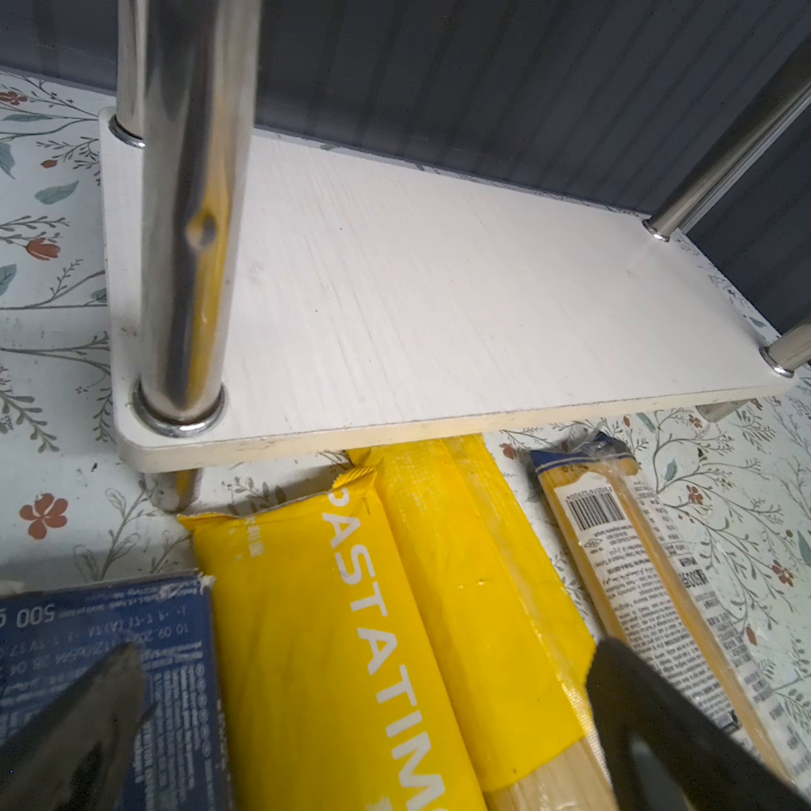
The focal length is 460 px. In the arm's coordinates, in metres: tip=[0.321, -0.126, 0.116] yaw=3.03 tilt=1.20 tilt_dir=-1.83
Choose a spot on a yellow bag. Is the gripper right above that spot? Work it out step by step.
Yellow bag: pixel (340, 722)
Going straight down, the gripper lands at: (287, 720)
Error right in the image ≈ 0.018 m
Error up in the image ≈ 0.000 m
Image right, in the arm's axes = (cos(yaw), sin(yaw)) = (cos(3.03), sin(3.03)) = (-0.994, 0.111)
Image up, in the arm's axes = (-sin(yaw), cos(yaw)) = (-0.111, -0.994)
Move = error right × image right + error up × image up = 0.018 × (-0.994, 0.111) + 0.000 × (-0.111, -0.994) = (-0.018, 0.002) m
New position = tip + move = (0.321, -0.126) + (-0.018, 0.002) = (0.303, -0.124) m
Distance to move = √((-0.018)² + 0.002²) = 0.018 m
Lined up (within 0.02 m)? 0.018 < 0.02, so yes
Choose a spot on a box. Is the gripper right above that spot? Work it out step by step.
Box: pixel (30, 640)
Going straight down, the gripper lands at: (287, 720)
Error right in the image ≈ -0.079 m
Error up in the image ≈ 0.013 m
Image right, in the arm's axes = (cos(yaw), sin(yaw)) = (cos(3.03), sin(3.03)) = (-0.994, 0.111)
Image up, in the arm's axes = (-sin(yaw), cos(yaw)) = (-0.111, -0.994)
Move = error right × image right + error up × image up = -0.079 × (-0.994, 0.111) + 0.013 × (-0.111, -0.994) = (0.077, -0.022) m
New position = tip + move = (0.321, -0.126) + (0.077, -0.022) = (0.398, -0.148) m
Distance to move = √(0.077² + (-0.022)²) = 0.080 m
Lined up (within 0.02 m)? 0.080 ≥ 0.02, so no
